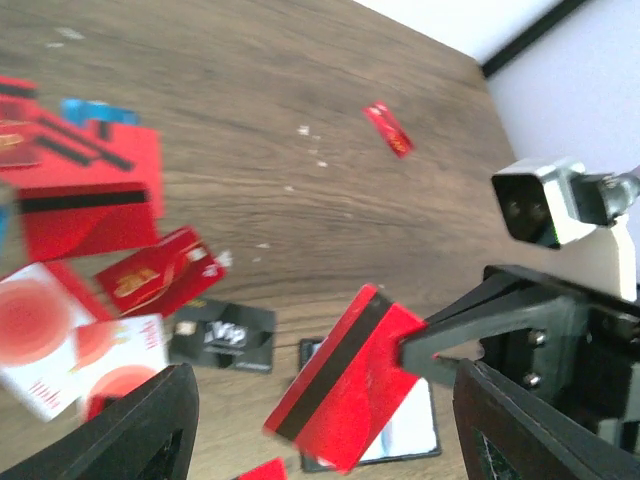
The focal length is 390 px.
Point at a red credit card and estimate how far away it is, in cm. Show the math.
Position in the image: (341, 400)
Edges: (303, 453), (406, 310)
Size in the image = √((406 - 303)² + (453 - 310)²) = 176 px
Physical size ≈ 8.4 cm
Distance from the camera = focal length × physical size / size in the image = 390 × 8.4 / 176 = 18.6 cm
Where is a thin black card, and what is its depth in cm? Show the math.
Position in the image: (216, 334)
Edges: (174, 328), (272, 340)
Size in the image = √((272 - 174)² + (340 - 328)²) = 99 px
Physical size ≈ 8.1 cm
Distance from the camera = focal length × physical size / size in the image = 390 × 8.1 / 99 = 31.9 cm
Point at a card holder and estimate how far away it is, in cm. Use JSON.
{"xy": [383, 452], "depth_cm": 34.1}
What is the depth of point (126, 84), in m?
0.346
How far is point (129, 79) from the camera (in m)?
0.349
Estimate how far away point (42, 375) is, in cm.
23.7
